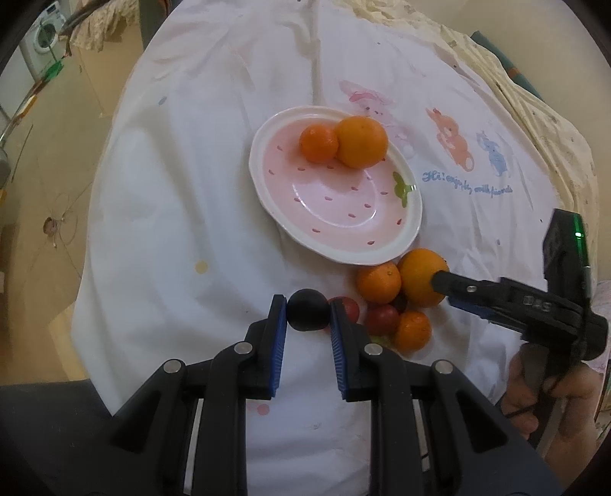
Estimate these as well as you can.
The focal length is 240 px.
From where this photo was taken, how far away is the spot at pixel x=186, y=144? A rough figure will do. 0.18 m
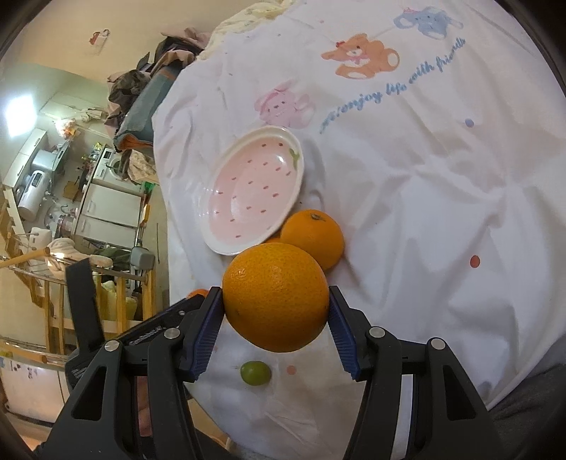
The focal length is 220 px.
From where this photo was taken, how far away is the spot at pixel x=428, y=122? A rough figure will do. 0.16 m
